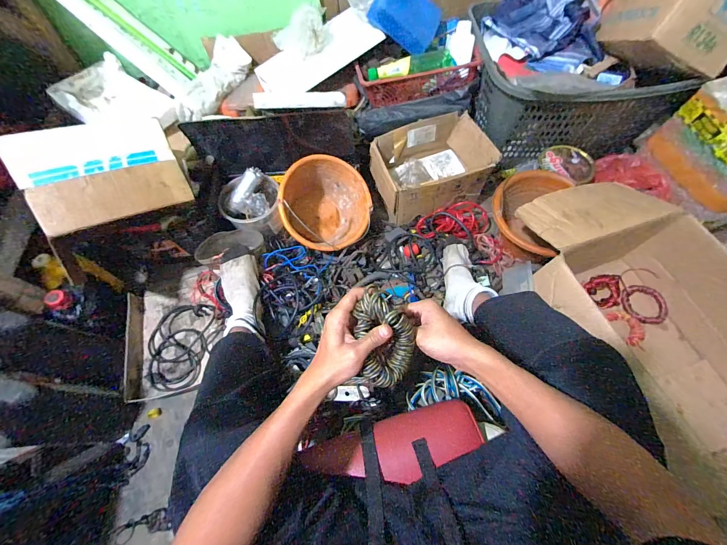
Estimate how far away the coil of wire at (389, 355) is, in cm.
38.3
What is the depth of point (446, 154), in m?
0.85
